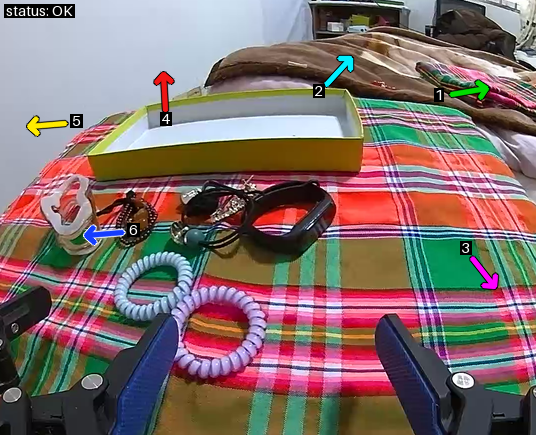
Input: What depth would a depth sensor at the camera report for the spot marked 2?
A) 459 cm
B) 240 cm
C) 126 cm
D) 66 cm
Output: D)
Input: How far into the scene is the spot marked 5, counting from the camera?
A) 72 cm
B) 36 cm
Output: A)
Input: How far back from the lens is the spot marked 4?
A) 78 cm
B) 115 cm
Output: B)
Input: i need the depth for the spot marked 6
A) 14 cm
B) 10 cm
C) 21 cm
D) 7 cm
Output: C)
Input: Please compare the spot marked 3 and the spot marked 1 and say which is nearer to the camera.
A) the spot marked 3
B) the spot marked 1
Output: A)
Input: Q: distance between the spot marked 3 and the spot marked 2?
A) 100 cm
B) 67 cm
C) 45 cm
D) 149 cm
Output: B)
